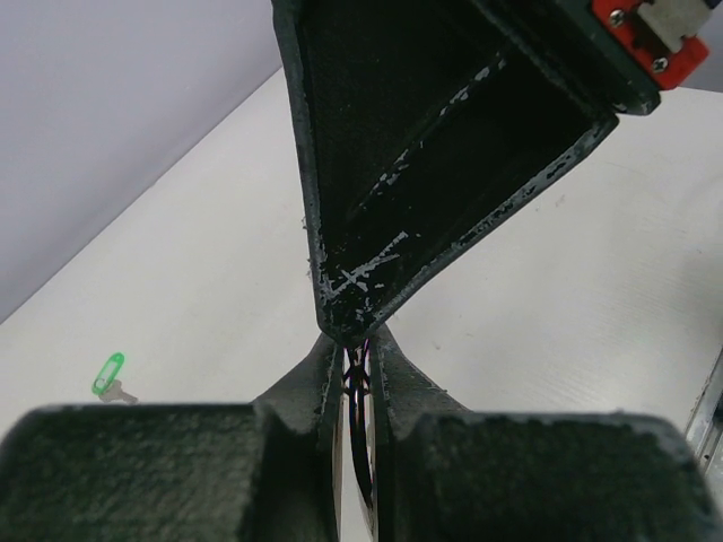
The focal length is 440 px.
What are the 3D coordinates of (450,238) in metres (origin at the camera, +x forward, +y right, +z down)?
(0.102, 0.020, -0.008)

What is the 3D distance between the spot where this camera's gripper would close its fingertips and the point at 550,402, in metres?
0.258

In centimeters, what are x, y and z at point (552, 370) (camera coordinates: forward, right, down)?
(35.8, 15.5, 7.8)

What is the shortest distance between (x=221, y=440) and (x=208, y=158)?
696mm

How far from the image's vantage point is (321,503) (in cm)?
6.8

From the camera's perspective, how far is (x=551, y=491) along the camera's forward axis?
0.031 metres

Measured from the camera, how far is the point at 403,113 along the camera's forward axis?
0.302ft

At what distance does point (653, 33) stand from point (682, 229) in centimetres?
40.7

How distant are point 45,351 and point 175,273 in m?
0.183

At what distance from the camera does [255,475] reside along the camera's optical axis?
0.036 metres

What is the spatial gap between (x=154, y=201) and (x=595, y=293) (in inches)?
22.97

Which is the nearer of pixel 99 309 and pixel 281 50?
pixel 281 50

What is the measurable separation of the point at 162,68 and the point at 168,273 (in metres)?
0.316

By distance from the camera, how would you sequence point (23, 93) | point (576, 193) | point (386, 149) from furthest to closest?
point (23, 93), point (576, 193), point (386, 149)

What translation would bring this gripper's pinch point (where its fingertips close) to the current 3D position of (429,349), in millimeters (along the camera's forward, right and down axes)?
(249, 61, 48)

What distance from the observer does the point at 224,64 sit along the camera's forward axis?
0.706 m

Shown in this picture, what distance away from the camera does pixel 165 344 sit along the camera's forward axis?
488 millimetres

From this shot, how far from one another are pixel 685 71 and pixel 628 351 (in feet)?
1.102

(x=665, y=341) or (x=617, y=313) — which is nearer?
(x=665, y=341)

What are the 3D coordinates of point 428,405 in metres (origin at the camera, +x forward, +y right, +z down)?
(0.079, 0.012, 0.023)

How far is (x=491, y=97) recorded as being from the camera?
0.286 ft

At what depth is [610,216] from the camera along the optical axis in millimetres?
421

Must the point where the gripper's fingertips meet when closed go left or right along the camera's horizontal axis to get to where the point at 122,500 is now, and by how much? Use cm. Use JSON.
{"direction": "left", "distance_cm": 1.7}

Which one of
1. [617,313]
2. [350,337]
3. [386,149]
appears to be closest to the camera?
[386,149]

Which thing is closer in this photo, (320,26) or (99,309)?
(320,26)

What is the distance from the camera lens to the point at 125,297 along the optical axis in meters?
0.548

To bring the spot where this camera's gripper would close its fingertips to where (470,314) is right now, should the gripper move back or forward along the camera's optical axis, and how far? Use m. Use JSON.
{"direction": "forward", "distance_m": 0.256}
